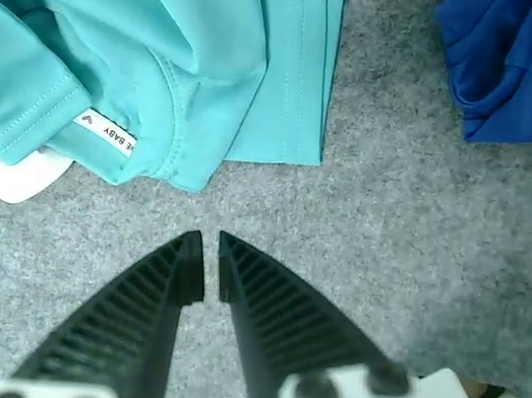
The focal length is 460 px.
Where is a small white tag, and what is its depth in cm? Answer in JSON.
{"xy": [92, 120], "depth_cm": 23.7}
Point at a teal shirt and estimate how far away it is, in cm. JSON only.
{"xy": [193, 30], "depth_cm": 19.6}
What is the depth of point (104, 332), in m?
0.09
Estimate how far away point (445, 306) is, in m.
0.23
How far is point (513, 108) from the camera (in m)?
0.19
